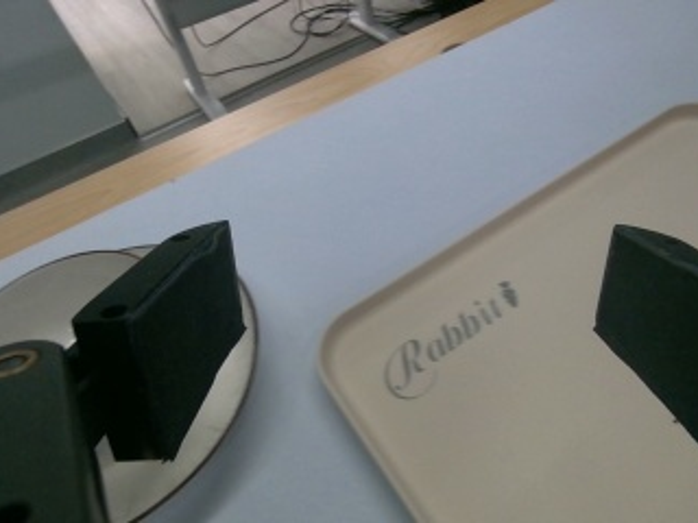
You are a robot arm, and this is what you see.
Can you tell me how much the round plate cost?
I can't tell its price just from looking at it.

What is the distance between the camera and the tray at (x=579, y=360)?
I'd say 255 millimetres.

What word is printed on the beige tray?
"Rabbit", in decorative lettering.

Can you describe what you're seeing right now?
I see a light-coloured table with a round plate on the left and a beige tray on the right, my dark gripper fingers in front of them, and some cables on the floor beyond.

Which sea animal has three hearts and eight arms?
An octopus.

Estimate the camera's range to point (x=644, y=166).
The depth is 338 millimetres.

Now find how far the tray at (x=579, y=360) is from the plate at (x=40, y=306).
Roughly 296 millimetres.

